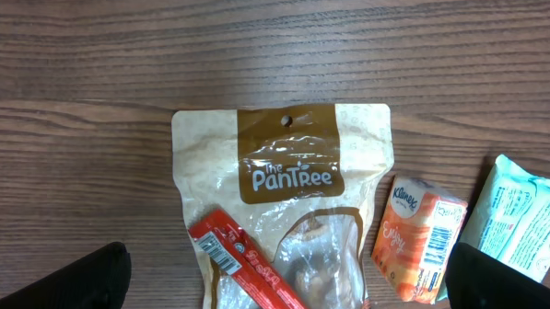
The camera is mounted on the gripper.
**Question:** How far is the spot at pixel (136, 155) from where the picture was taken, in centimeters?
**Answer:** Around 20.9 cm.

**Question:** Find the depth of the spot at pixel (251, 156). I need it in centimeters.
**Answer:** Its depth is about 20.0 cm.

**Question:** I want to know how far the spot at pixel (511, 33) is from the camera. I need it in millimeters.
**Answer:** It's 219 mm away.

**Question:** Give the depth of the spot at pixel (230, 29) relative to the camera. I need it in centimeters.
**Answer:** Close to 20.0 cm.

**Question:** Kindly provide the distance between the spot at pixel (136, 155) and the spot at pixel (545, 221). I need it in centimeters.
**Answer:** 31.1 cm

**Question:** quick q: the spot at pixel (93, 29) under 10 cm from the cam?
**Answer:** no

